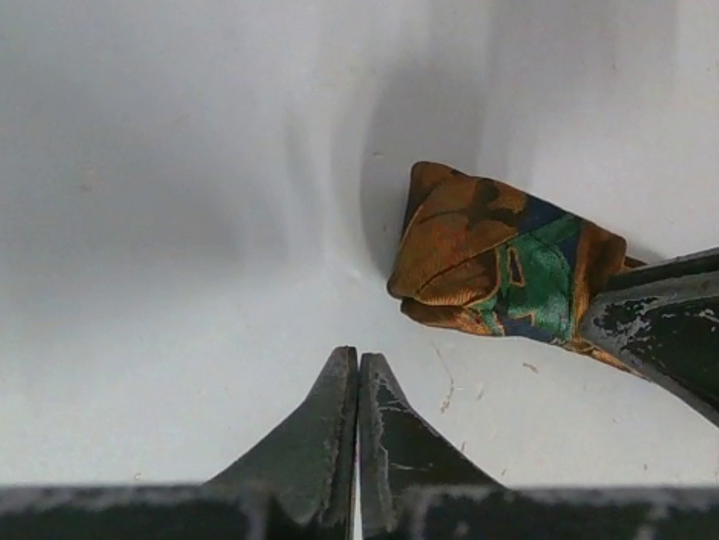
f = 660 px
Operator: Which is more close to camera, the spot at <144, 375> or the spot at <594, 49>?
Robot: The nearer one is the spot at <144, 375>.
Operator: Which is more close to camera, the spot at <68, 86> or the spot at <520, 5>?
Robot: The nearer one is the spot at <68, 86>.
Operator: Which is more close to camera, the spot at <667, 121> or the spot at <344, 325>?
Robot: The nearer one is the spot at <344, 325>.
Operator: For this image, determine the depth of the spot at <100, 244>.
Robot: Estimated at 5.7 inches.
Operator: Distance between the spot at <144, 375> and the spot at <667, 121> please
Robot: My estimate is 8.3 inches.
